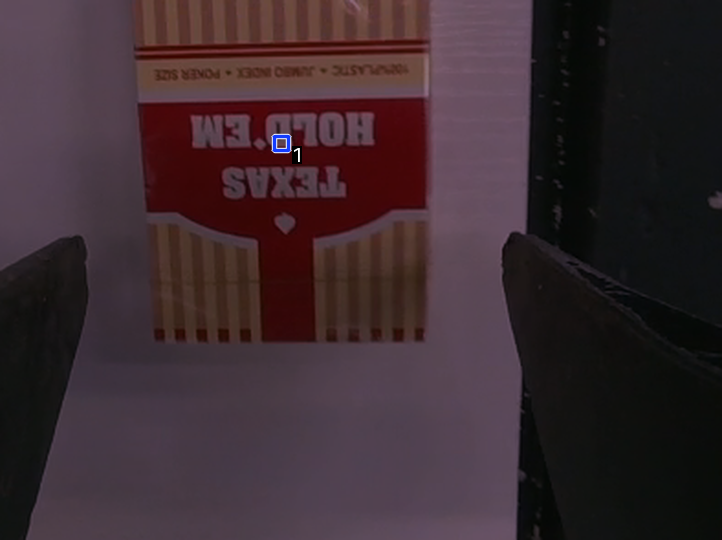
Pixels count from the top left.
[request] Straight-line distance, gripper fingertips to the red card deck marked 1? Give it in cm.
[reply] 2.6
